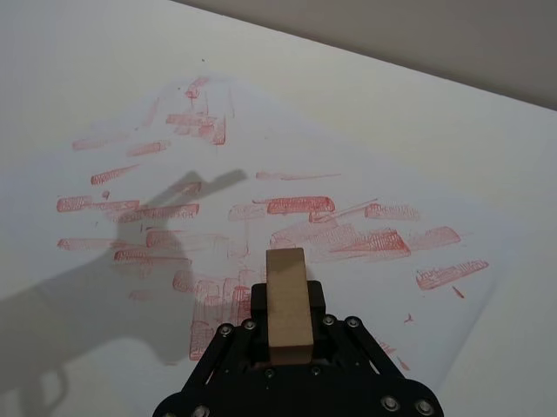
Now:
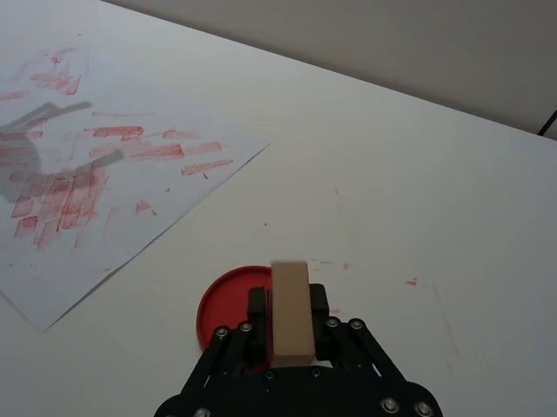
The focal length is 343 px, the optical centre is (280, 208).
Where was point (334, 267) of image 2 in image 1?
out of view
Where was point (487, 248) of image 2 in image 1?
out of view
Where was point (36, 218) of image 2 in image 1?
hidden
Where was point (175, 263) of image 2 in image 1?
out of view
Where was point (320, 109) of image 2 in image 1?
out of view
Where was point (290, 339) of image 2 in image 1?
moved
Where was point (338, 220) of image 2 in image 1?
out of view
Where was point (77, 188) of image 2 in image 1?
hidden
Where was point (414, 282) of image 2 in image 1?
out of view
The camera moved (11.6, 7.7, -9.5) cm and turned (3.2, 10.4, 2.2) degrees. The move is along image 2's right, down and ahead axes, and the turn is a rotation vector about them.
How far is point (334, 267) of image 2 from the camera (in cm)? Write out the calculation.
Same point in image 1: out of view, so can't triangulate
Depth ≈ 22.2 cm
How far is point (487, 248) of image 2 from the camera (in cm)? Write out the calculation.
Same point in image 1: out of view, so can't triangulate
Depth ≈ 24.1 cm
